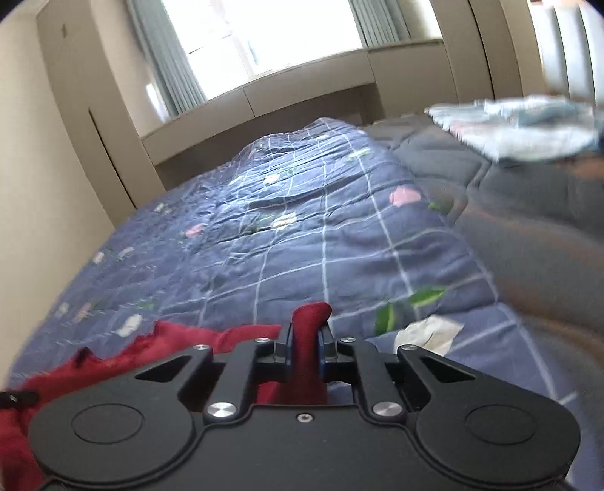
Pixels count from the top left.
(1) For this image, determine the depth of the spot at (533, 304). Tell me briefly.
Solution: It's 0.190 m away.
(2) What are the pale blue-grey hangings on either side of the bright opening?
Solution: Curtains
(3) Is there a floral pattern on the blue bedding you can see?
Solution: Yes, it has flowers and leaves.
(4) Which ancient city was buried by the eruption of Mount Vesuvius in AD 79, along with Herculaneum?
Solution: Pompeii
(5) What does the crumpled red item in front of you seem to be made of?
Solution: It seems to be made of soft fabric.
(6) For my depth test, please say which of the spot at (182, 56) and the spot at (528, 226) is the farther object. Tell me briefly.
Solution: That's the spot at (182, 56).
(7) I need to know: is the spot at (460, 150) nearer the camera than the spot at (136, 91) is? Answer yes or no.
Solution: yes
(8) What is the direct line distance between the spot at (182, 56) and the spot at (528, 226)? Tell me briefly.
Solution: Roughly 2.150 m.
